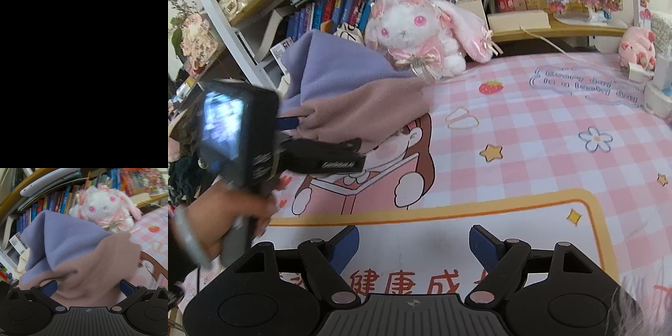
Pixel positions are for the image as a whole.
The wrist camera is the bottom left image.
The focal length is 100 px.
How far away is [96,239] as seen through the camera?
193mm

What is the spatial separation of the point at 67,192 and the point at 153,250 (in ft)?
1.153

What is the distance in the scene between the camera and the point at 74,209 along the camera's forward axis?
27.5 centimetres

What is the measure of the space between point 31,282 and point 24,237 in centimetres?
11.0

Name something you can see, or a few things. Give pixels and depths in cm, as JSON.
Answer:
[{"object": "crumpled fleece garment", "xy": [83, 250], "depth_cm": 17.6}]

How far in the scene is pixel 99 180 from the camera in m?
0.319

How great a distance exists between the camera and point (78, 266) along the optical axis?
135mm

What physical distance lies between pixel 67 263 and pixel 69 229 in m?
0.077

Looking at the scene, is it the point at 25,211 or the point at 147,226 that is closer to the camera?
the point at 147,226

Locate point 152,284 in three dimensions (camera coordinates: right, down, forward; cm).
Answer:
(11.7, 5.4, 13.0)

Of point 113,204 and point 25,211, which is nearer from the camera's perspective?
point 113,204

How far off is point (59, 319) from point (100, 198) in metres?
0.256

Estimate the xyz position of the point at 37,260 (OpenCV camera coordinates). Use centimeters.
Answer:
(-12.5, 2.2, 24.0)

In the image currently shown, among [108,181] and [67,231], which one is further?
[108,181]

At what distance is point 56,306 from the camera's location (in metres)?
0.063

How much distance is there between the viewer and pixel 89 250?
17.4cm

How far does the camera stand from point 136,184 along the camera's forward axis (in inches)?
12.37

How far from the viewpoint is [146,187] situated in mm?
311
